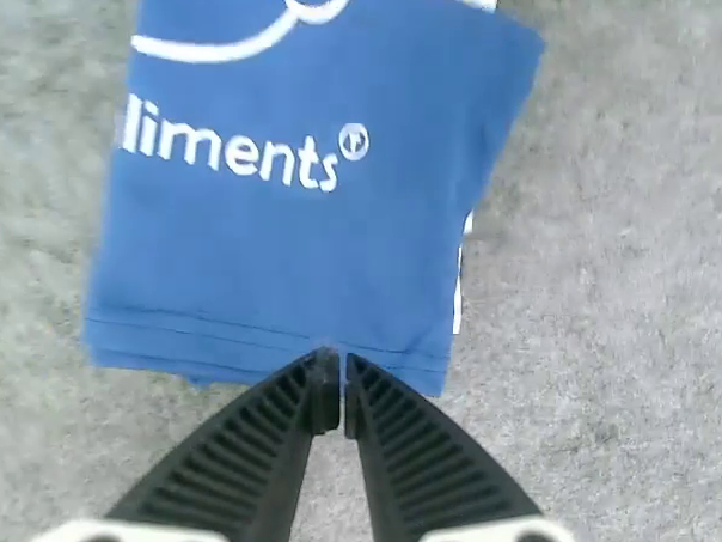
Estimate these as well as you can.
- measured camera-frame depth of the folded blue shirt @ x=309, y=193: 209 millimeters
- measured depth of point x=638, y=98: 261 millimeters
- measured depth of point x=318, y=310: 215 millimeters
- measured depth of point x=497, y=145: 215 millimeters
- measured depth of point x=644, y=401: 290 millimeters
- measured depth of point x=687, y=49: 260 millimeters
